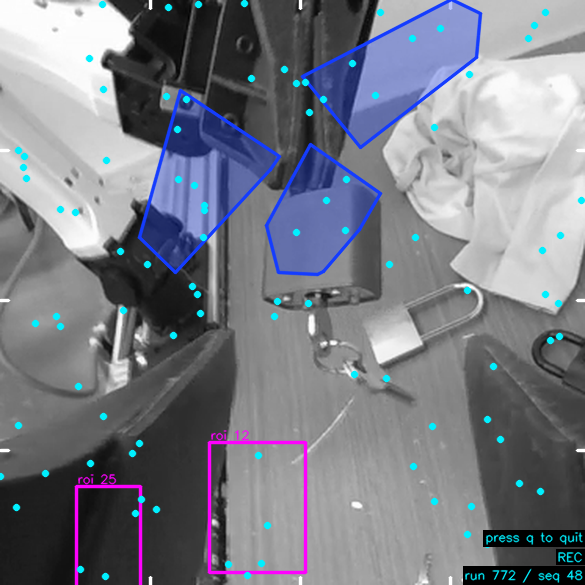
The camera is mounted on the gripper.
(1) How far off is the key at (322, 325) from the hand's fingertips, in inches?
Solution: 1.2
